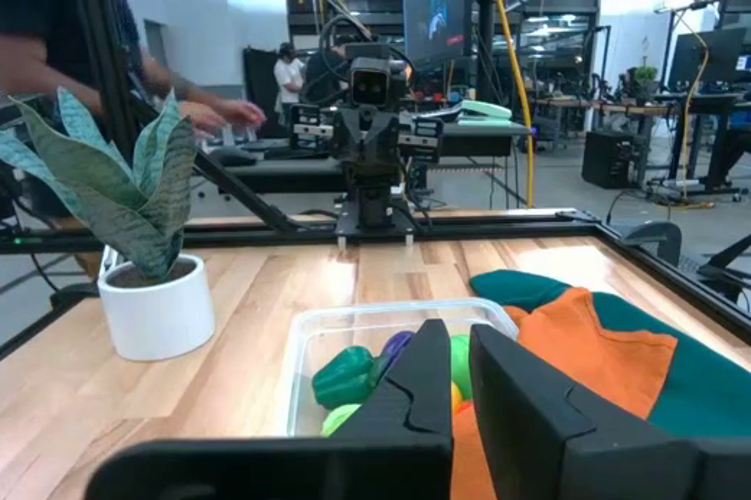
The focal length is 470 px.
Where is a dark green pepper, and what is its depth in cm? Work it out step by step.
Position in the image: (342, 388)
Endpoints: (313, 384), (368, 371)
Size in the image = sqrt((368 - 313)^2 + (384 - 371)^2) = 57 px
Real size ≈ 4.3 cm
Depth = focal length * real size / size in the image = 470 * 4.3 / 57 = 35.5 cm
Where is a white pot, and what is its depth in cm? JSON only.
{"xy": [159, 316], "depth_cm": 43.0}
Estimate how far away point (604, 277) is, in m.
0.615
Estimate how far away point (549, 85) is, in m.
5.143
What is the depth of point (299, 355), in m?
0.342
